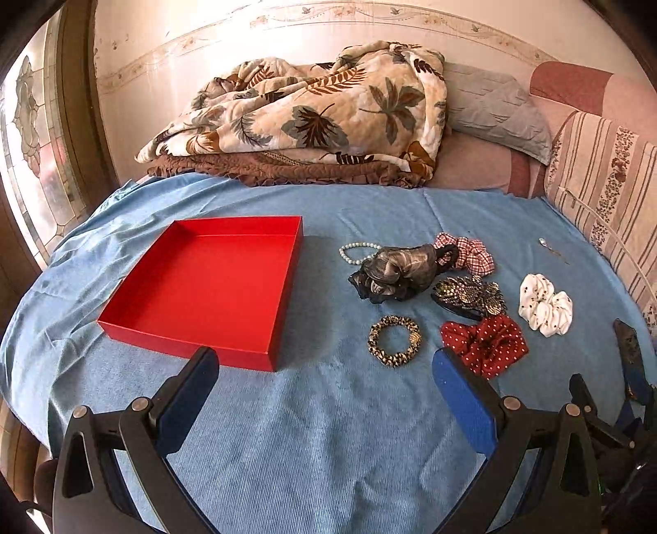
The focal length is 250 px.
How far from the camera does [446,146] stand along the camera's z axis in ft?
1.70

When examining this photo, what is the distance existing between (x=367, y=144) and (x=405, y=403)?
0.51m

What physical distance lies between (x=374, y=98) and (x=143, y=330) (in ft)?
1.93

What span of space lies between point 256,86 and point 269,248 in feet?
1.79

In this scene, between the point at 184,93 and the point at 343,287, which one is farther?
the point at 184,93

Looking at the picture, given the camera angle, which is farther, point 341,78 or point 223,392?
point 341,78

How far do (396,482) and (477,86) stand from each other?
82.5cm

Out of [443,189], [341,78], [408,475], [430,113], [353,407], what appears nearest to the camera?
[408,475]

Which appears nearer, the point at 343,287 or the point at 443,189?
the point at 343,287

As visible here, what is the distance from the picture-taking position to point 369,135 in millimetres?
484

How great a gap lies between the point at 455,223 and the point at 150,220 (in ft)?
2.06

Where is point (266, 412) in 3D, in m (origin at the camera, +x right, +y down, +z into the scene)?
(-0.051, 0.117, 0.189)

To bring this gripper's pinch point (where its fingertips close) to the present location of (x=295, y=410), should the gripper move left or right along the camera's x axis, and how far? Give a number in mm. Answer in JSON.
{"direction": "left", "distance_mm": 26}

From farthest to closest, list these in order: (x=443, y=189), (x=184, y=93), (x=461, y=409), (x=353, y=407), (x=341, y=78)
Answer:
(x=184, y=93), (x=443, y=189), (x=341, y=78), (x=353, y=407), (x=461, y=409)

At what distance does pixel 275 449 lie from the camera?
163 millimetres

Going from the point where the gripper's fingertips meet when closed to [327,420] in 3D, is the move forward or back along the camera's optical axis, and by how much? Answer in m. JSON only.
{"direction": "forward", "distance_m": 0.054}

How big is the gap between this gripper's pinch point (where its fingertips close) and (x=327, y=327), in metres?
0.14

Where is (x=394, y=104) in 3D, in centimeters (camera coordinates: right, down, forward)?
(14.9, -37.5, 44.5)

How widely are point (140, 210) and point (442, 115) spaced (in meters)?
0.76

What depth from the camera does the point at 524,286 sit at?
25.1cm

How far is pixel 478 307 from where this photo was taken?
0.767ft

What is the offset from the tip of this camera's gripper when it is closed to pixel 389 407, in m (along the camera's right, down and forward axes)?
(0.054, 0.079, 0.061)

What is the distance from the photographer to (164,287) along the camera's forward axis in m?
0.30

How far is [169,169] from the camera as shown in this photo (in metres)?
0.62

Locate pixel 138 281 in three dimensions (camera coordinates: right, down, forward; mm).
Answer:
(-272, 9, 292)

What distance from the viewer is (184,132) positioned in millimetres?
569

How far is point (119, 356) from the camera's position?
213 mm
